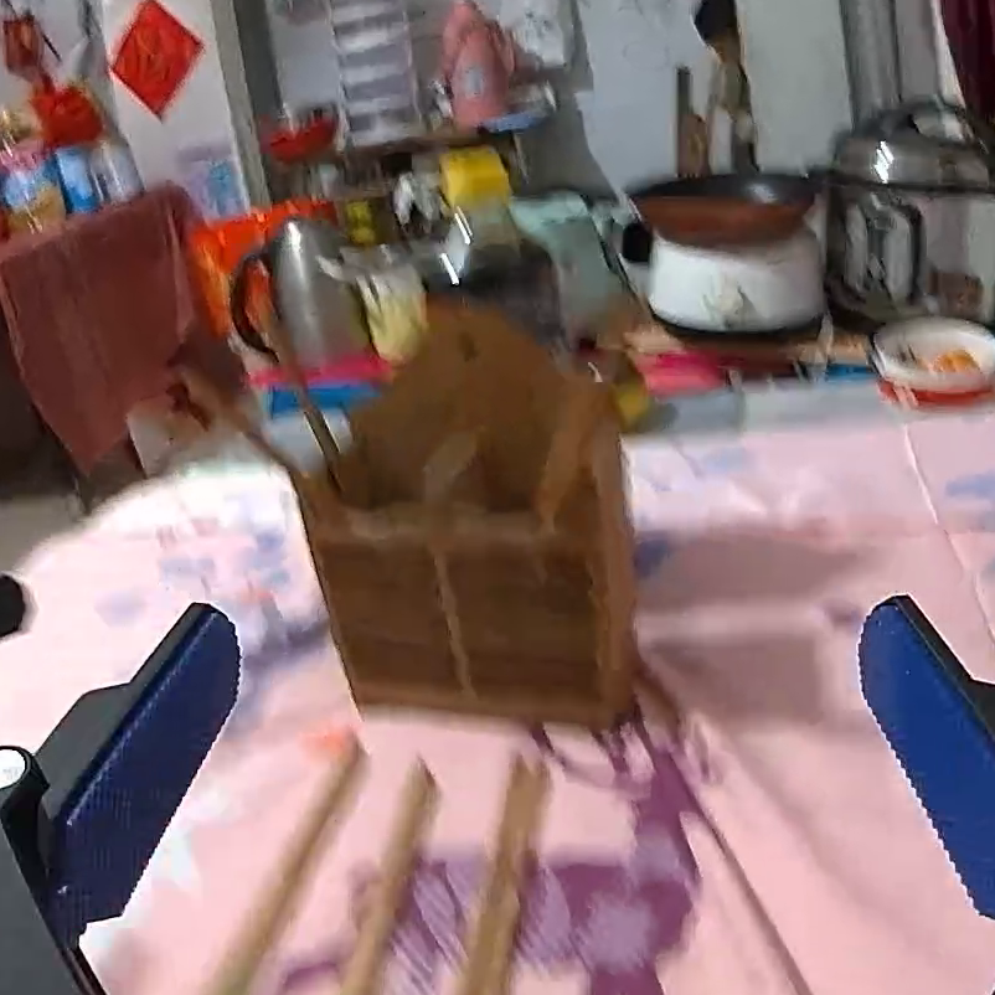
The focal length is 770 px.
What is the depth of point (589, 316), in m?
0.98
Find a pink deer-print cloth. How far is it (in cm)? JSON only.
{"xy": [751, 955], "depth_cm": 20.3}
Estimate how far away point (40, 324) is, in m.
1.49
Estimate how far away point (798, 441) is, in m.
0.59
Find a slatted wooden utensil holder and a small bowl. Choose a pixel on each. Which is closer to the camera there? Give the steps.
Slatted wooden utensil holder: pixel (469, 530), depth ≈ 32.1 cm
Small bowl: pixel (903, 351), depth ≈ 65.4 cm
Compare the depths: 32.1 < 65.4
Closer to the camera: slatted wooden utensil holder
